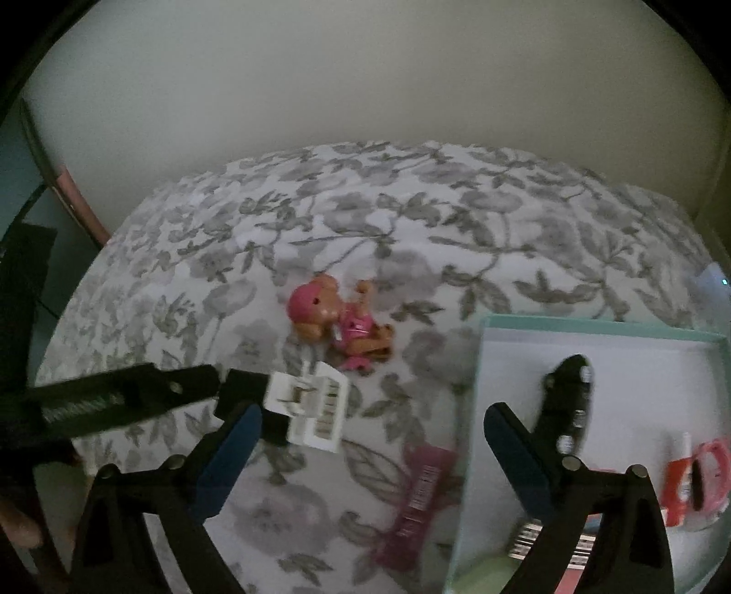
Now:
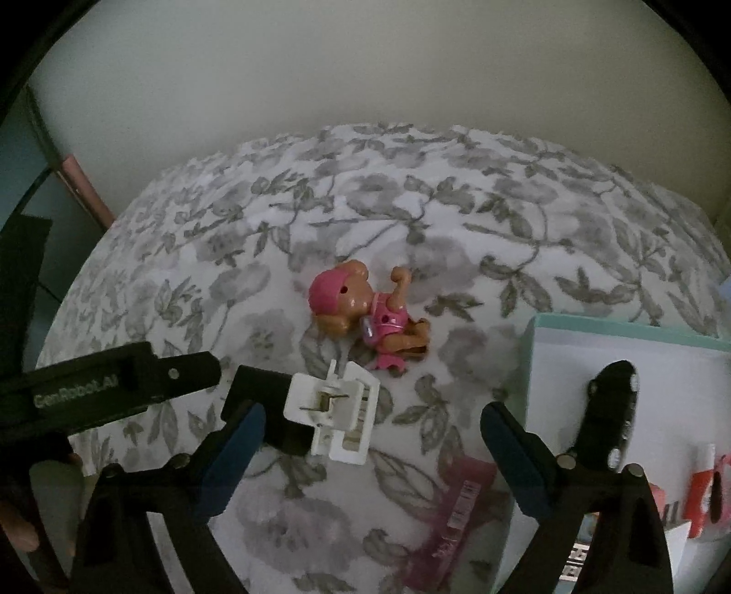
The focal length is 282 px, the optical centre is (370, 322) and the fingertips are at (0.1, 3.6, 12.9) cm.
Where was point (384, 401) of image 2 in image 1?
[353, 397]
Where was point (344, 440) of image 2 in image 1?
[317, 430]
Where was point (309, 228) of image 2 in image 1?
[290, 246]
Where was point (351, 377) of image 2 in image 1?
[322, 374]
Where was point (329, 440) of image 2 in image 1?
[303, 428]
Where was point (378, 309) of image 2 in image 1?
[346, 317]
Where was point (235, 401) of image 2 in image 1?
[229, 402]
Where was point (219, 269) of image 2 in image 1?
[211, 285]
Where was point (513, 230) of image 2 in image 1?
[476, 240]
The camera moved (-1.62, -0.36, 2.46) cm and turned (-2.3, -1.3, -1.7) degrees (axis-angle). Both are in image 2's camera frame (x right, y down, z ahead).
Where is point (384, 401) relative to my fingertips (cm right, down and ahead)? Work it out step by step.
In image 1: (353, 397)
Lens distortion: small
With the camera's turn undone = (353, 397) rotated by (2.3, 1.3, 1.7) degrees = (358, 384)
Shift in x = 358 - 384 = -26 px
Pixels from centre = 358 - 370 = -12 px
Depth = (focal length · move right - pixels from centre · move ahead) / shift = (282 · (-1.62) - (-12) · 2.46) / (-26) = (-456.84 - (-29.52)) / (-26) = -427.32 / (-26) = 16.4 cm
Right of the camera ≈ 0.8 cm
Down from the camera ≈ 4.8 cm
Offset = (right, down, depth) - fingertips = (0.8, 4.8, 16.4) - (0.1, 3.6, 12.9) = (0.7, 1.2, 3.5) cm
Between the fingers? no
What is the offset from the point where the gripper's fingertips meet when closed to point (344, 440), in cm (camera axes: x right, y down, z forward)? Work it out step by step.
In image 1: (317, 430)
Lens distortion: small
With the camera's turn undone = (317, 430) rotated by (2.3, 1.3, 1.7) degrees = (321, 415)
Shift in y = 415 - 440 = -25 px
Pixels from centre = 415 - 322 = 93 px
Depth = (focal length · move down - pixels from centre · move ahead) / shift = (282 · (-0.36) - 93 · 2.46) / (-25) = (-101.52 - 228.78) / (-25) = -330.3 / (-25) = 13.2 cm
Right of the camera ≈ -1.3 cm
Down from the camera ≈ 5.9 cm
Offset = (right, down, depth) - fingertips = (-1.3, 5.9, 13.2) - (0.1, 3.6, 12.9) = (-1.4, 2.3, 0.3) cm
Between the fingers? no
